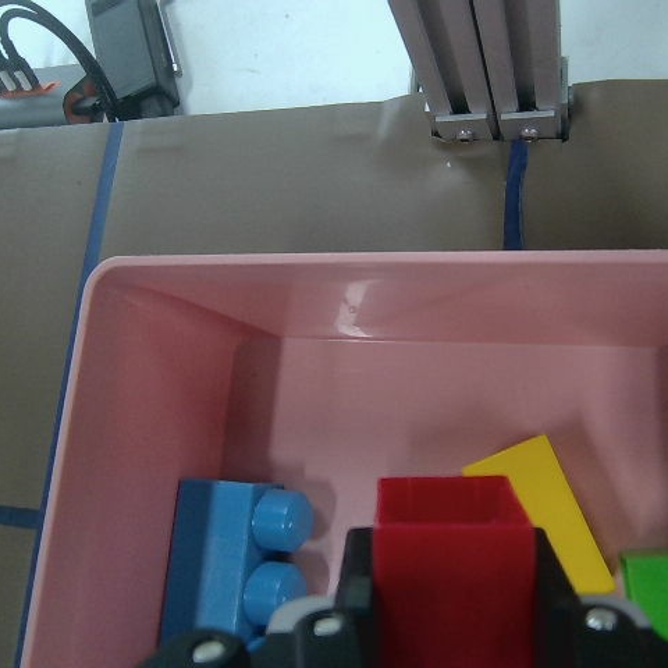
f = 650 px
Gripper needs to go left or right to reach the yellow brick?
right

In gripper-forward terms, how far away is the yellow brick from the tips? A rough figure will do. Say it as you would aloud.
ninety-nine millimetres

